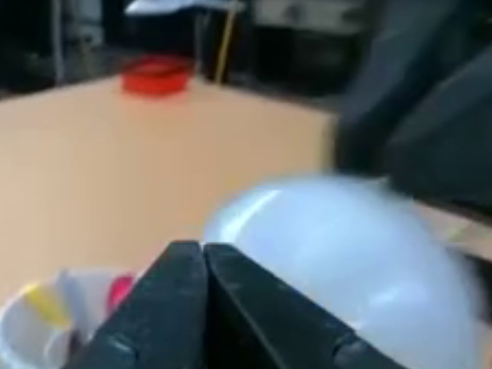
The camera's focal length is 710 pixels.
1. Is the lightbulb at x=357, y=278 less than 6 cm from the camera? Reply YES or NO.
NO
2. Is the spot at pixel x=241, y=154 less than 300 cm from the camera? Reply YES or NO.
YES
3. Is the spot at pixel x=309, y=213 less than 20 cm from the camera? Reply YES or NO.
YES
